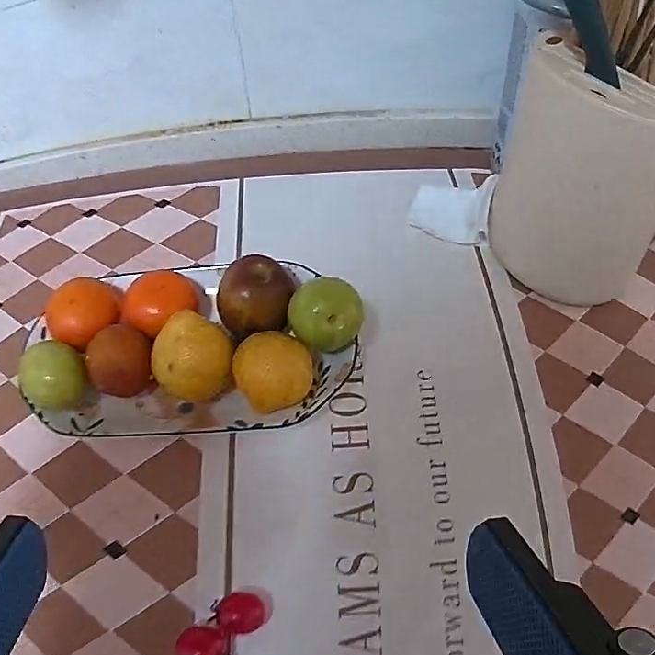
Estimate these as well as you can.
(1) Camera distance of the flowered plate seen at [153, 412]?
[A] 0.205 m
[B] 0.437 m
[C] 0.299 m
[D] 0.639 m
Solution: B
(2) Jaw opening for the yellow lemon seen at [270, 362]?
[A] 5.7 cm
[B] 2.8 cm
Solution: A
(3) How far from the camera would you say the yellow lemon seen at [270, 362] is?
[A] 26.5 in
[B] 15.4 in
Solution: B
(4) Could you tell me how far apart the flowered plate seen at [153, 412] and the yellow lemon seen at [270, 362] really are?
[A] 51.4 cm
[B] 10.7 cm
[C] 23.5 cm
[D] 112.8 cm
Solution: B
